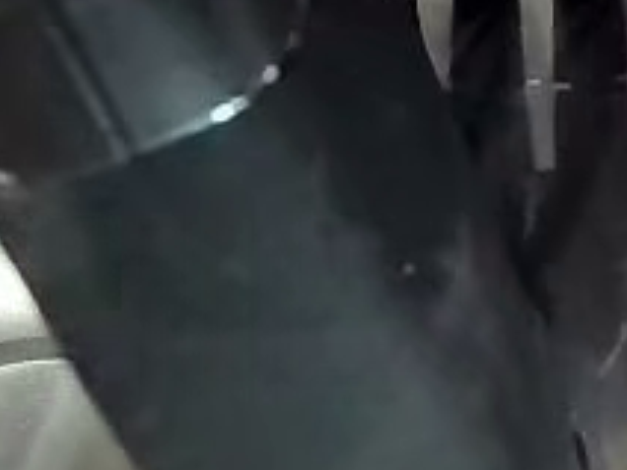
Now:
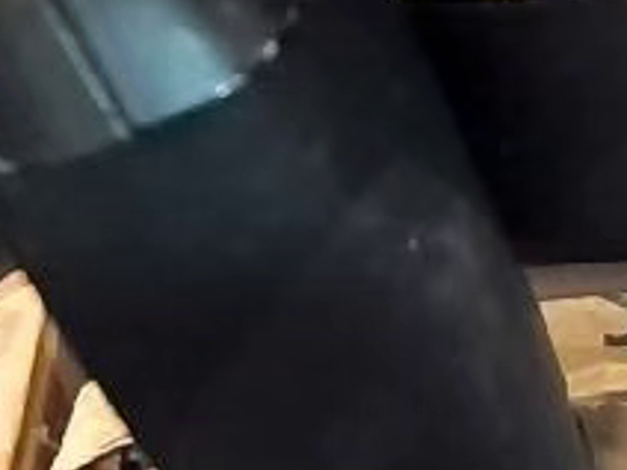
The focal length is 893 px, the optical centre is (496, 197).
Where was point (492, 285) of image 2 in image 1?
on the gripper
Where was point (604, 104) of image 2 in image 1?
moved
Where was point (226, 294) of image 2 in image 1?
on the gripper
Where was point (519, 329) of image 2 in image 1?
on the gripper
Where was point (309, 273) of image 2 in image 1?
on the gripper
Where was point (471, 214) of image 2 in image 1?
on the gripper
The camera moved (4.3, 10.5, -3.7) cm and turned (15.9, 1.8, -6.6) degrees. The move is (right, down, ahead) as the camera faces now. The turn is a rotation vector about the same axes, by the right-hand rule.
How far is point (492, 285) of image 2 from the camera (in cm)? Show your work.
In image 1: it moves with the camera, so can't triangulate
Depth ≈ 7.5 cm
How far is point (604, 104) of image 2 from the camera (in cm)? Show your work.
In image 1: it moved, so can't triangulate
Depth ≈ 8.3 cm
